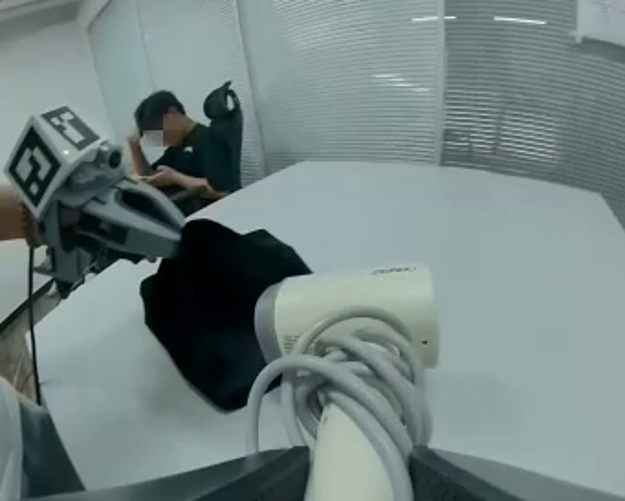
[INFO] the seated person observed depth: 54.8 in
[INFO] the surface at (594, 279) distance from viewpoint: 10.6 in
